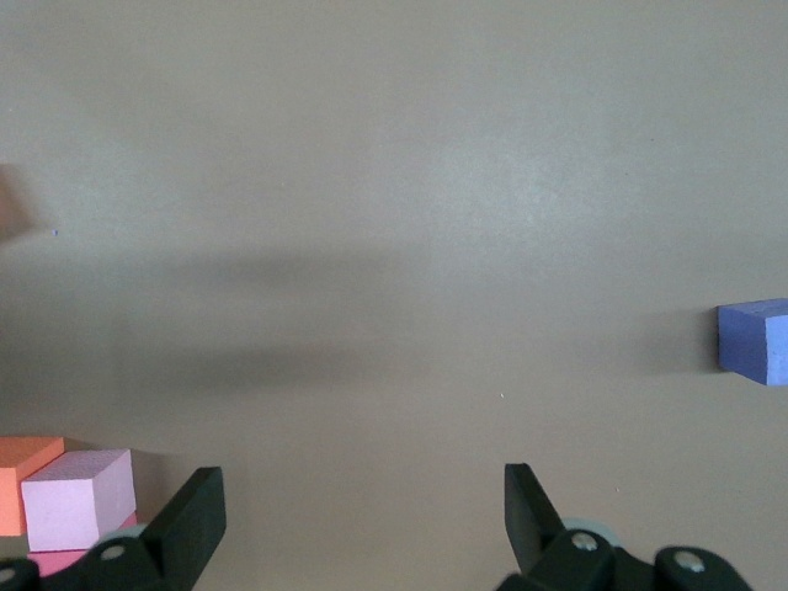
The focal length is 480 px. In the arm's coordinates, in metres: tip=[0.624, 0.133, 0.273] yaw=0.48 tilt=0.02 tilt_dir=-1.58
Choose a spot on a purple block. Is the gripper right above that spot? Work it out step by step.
Purple block: pixel (80, 499)
Spot straight below the gripper: (384, 322)
Gap right in the image ~ -0.256 m
Gap up in the image ~ -0.135 m
Image right, in the arm's axes = (cos(yaw), sin(yaw)) = (cos(0.48), sin(0.48)) = (0.887, 0.462)
Image up, in the arm's axes = (-sin(yaw), cos(yaw)) = (-0.462, 0.887)
Move = gap right * image right + gap up * image up = -0.256 * (0.887, 0.462) + (-0.135) * (-0.462, 0.887) = (-0.165, -0.238) m
Target = tip + move = (0.624, 0.133) + (-0.165, -0.238) = (0.459, -0.105) m
Length of the move = sqrt((-0.165)**2 + (-0.238)**2) = 0.290 m
Lined up (within 0.02 m)? 0.290 >= 0.02, so no
